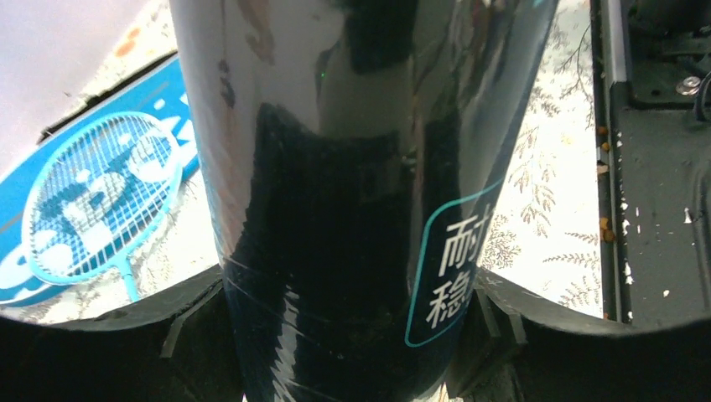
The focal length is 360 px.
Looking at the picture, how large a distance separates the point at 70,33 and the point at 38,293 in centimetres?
43.2

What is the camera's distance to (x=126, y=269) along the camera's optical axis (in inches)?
13.42

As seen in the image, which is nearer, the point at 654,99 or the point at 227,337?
the point at 227,337

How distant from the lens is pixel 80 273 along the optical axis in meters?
0.359

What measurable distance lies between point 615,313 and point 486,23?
0.856 ft

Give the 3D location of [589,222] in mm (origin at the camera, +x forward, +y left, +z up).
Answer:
(265, -173, -13)

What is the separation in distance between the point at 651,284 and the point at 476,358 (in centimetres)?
21.1

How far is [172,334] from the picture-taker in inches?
2.87

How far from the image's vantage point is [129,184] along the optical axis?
15.95 inches

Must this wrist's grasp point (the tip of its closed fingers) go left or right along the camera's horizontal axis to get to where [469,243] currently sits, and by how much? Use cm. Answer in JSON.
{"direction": "right", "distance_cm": 2.3}

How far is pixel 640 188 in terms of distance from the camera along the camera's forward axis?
0.265 metres

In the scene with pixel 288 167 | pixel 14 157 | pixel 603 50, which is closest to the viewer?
pixel 288 167

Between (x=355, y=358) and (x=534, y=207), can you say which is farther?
(x=534, y=207)

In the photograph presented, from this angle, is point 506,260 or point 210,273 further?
point 506,260

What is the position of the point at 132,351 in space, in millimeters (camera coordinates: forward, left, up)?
(60, 38, -25)

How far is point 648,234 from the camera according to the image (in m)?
0.250

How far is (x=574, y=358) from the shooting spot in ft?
0.182

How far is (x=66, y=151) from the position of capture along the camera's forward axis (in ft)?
1.535

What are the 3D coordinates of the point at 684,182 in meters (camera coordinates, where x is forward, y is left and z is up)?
(0.258, -0.237, 0.016)

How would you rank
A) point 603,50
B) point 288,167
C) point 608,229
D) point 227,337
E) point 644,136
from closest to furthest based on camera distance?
1. point 288,167
2. point 227,337
3. point 608,229
4. point 644,136
5. point 603,50

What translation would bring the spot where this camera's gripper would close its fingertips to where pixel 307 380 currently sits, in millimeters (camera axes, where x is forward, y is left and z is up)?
(-73, 9, -19)

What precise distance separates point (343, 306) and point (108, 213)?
42.5 centimetres

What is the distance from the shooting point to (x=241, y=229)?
6.4cm

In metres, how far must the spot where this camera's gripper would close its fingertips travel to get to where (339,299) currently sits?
0.085

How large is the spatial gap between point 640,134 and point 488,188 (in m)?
0.306

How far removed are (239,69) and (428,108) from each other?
0.026 m

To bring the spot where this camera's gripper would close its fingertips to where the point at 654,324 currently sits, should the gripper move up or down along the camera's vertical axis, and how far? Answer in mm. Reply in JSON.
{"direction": "down", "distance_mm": 57}
